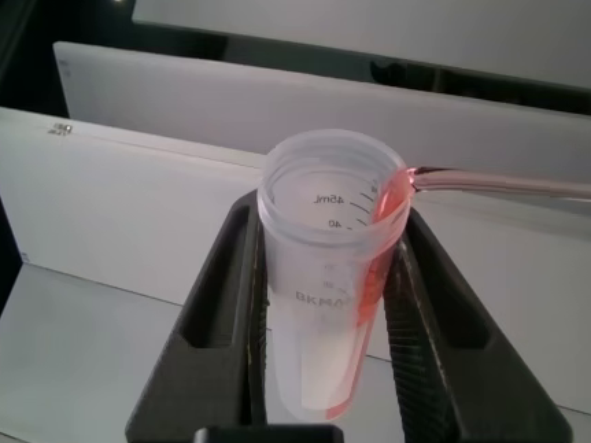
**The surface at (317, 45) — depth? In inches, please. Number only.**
54.6

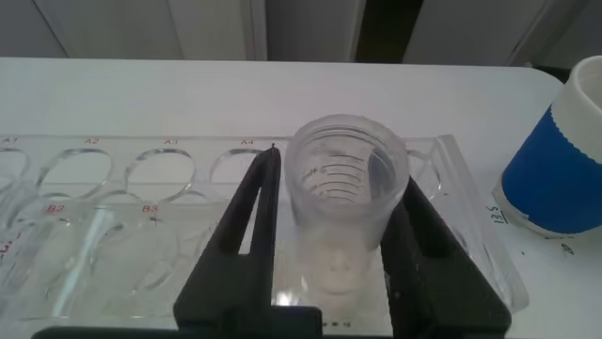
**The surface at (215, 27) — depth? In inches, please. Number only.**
31.5

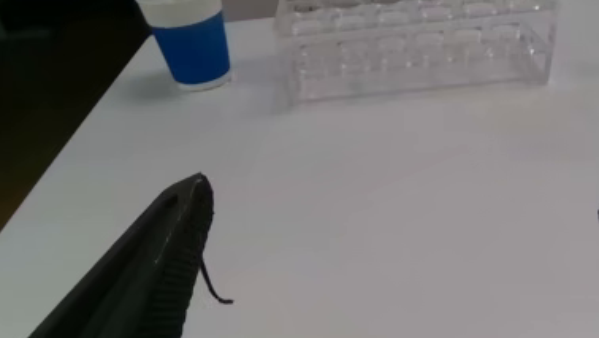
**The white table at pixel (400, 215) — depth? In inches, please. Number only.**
13.2

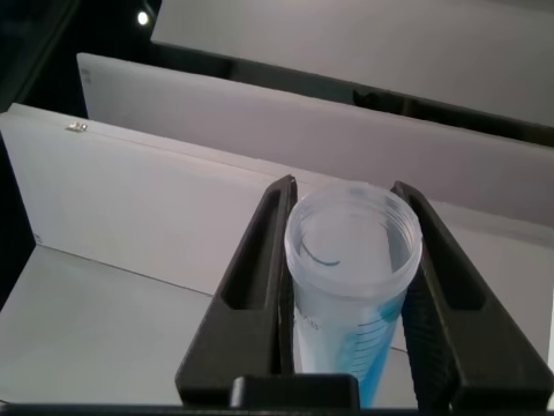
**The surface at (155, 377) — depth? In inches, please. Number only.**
41.8

